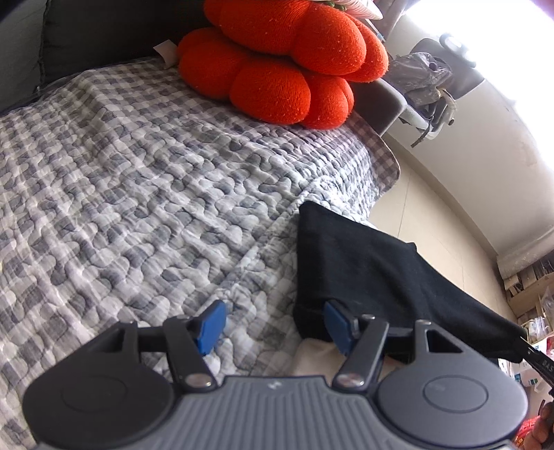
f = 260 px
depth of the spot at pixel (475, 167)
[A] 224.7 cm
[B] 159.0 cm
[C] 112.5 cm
[B]
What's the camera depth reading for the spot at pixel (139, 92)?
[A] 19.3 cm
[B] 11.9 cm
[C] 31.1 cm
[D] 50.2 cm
[C]
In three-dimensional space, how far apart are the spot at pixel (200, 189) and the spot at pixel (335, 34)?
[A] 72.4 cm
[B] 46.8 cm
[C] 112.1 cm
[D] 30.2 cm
[D]
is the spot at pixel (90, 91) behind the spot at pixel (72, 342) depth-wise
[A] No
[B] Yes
[B]
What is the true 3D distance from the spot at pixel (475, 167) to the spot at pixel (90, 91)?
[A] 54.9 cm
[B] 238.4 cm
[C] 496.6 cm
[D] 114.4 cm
[B]
